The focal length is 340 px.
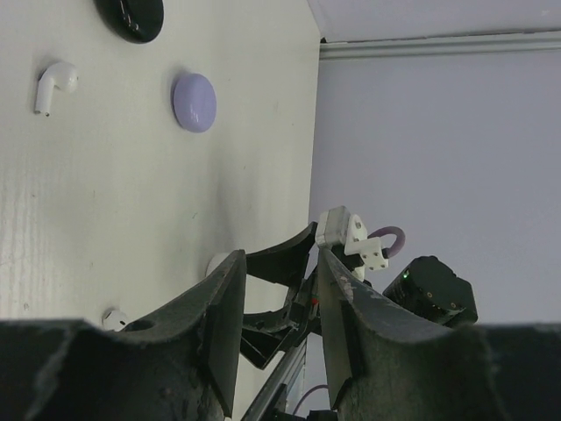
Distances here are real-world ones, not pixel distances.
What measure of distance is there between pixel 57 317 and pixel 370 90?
0.79 metres

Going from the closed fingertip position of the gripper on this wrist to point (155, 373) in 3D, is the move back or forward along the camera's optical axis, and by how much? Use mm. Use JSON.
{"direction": "back", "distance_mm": 99}

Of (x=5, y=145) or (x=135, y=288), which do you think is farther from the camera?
(x=135, y=288)

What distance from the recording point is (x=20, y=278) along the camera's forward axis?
17.2cm

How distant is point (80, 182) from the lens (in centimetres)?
20.1

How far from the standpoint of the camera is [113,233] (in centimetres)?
22.9

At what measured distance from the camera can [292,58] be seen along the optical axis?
1.942 ft

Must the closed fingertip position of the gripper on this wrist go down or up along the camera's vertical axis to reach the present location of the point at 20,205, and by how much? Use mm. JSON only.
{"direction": "up", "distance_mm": 21}

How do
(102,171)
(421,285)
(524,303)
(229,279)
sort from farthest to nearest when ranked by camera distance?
(524,303) → (421,285) → (102,171) → (229,279)

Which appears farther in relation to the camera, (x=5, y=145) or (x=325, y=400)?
(x=325, y=400)

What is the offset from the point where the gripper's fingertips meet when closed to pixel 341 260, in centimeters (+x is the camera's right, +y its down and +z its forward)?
(4.6, 2.0, 12.0)

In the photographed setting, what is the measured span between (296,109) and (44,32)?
50.0cm

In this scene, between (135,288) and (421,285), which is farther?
(421,285)

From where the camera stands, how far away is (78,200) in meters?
0.20

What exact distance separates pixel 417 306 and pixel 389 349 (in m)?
0.26

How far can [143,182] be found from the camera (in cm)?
25.4

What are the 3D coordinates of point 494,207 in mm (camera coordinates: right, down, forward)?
(464, -5, 754)

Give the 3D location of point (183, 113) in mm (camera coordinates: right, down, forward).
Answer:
(-83, -78, 278)

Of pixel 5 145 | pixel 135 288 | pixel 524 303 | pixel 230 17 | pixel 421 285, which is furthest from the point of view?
pixel 524 303

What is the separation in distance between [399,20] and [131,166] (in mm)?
677

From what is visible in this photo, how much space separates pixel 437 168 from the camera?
0.79 m

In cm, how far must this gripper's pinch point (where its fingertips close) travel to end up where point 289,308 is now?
15.1

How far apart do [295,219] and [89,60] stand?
528 millimetres

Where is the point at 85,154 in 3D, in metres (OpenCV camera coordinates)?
(-0.120, -0.033, 0.203)

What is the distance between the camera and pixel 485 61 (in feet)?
2.44

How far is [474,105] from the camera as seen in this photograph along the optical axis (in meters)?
0.76

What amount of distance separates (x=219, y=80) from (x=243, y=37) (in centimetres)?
8.4
